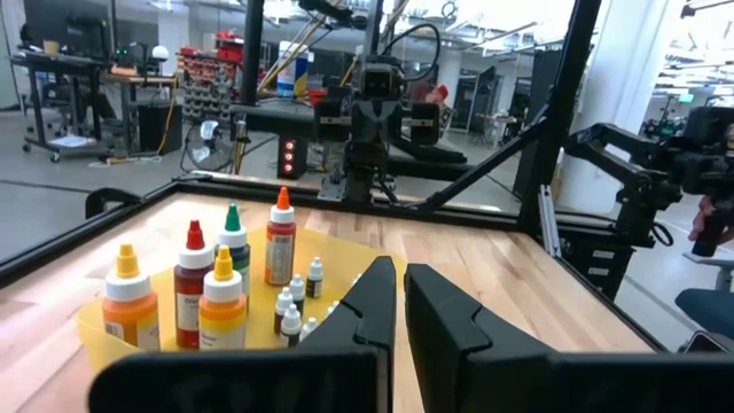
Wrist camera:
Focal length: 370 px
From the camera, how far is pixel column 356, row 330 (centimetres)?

6.4

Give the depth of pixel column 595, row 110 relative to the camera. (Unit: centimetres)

349.4

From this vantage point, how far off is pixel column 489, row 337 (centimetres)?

6.2

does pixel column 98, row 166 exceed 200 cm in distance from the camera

Yes

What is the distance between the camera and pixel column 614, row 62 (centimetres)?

331.6

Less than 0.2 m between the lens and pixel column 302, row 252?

No

